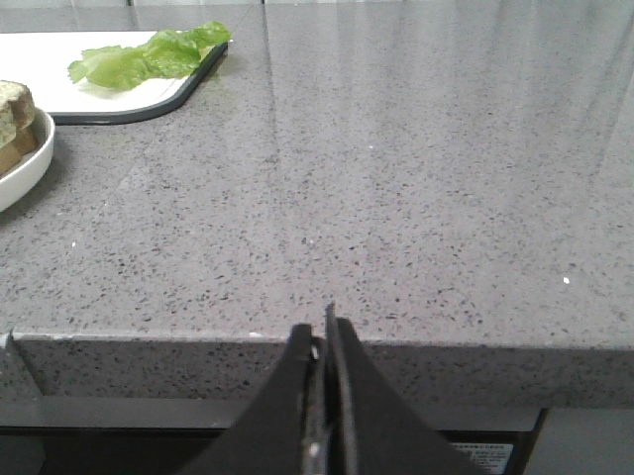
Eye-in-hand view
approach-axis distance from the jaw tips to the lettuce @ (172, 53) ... 354 mm
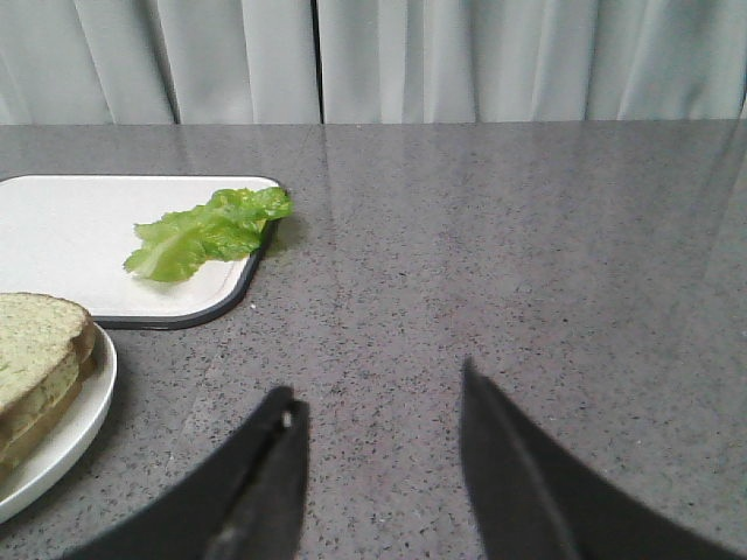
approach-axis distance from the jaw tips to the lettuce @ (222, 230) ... 361 mm
